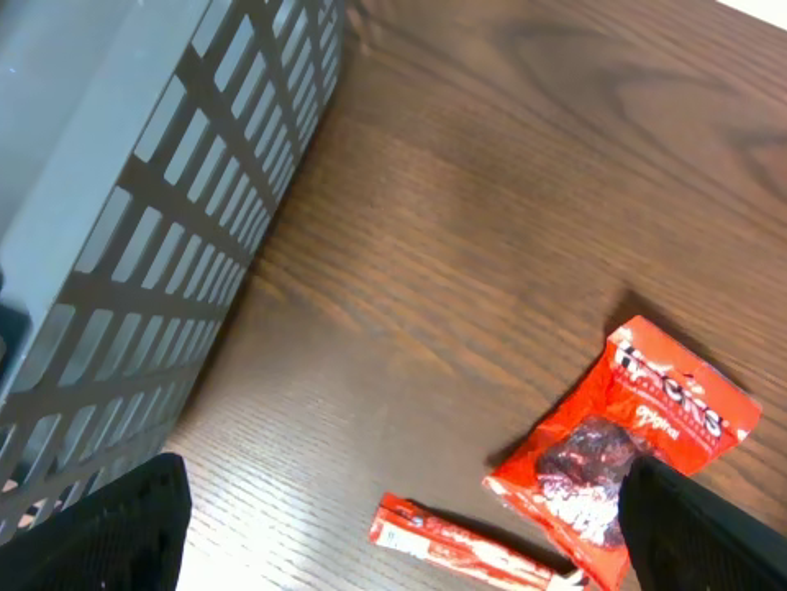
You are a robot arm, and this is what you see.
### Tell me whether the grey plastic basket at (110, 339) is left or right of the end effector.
Left

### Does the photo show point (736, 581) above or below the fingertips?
Below

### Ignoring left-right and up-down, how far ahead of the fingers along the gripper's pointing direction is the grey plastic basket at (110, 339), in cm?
About 8.6 cm

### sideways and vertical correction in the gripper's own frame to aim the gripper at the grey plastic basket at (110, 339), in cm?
Left by 9.9 cm and down by 2.1 cm

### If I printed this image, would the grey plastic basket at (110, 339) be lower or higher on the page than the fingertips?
Higher

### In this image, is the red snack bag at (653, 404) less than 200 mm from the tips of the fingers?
Nope

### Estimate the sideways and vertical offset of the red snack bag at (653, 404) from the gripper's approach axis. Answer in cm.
Right by 16.6 cm and down by 14.5 cm

